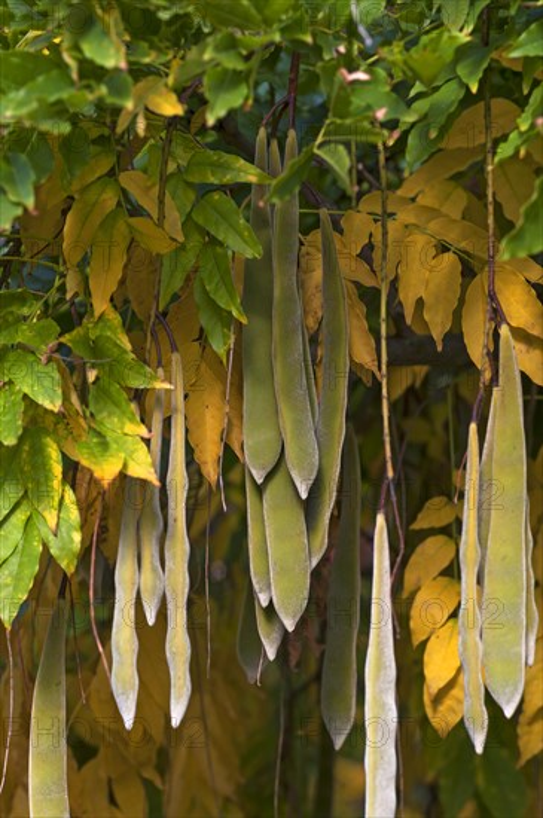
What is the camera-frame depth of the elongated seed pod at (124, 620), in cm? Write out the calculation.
Opposite edges: (129, 478), (124, 726)
Physical size parallel to the image plane ≈ 8.8 cm
Apparent size = sqrt((129 - 124)^2 + (726 - 478)^2) = 248 px
Focal length ≈ 2230 px
Depth = focal length * physical size / apparent size = 2230 * 8.8 / 248 = 79.1 cm
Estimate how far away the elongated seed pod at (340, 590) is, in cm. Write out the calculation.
Opposite edges: (346, 434), (338, 749)
Physical size parallel to the image plane ≈ 12.2 cm
Apparent size = sqrt((346 - 338)^2 + (749 - 434)^2) = 315 px
Depth = focal length * physical size / apparent size = 2230 * 12.2 / 315 = 86.4 cm
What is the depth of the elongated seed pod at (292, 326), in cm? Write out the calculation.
Opposite edges: (280, 200), (301, 497)
Physical size parallel to the image plane ≈ 10.7 cm
Apparent size = sqrt((301 - 280)^2 + (497 - 200)^2) = 298 px
Depth = focal length * physical size / apparent size = 2230 * 10.7 / 298 = 80.1 cm
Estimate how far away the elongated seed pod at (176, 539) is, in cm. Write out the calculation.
Opposite edges: (173, 352), (178, 726)
Physical size parallel to the image plane ≈ 13.3 cm
Apparent size = sqrt((178 - 173)^2 + (726 - 352)^2) = 374 px
Depth = focal length * physical size / apparent size = 2230 * 13.3 / 374 = 79.3 cm
